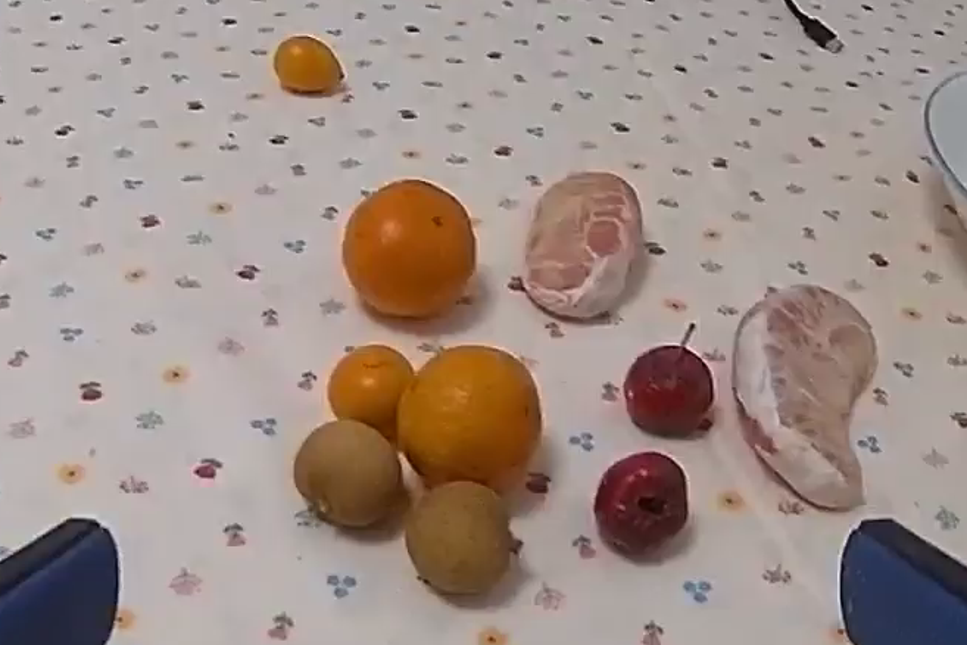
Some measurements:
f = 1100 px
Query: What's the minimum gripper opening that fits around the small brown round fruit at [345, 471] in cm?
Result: 2.8 centimeters
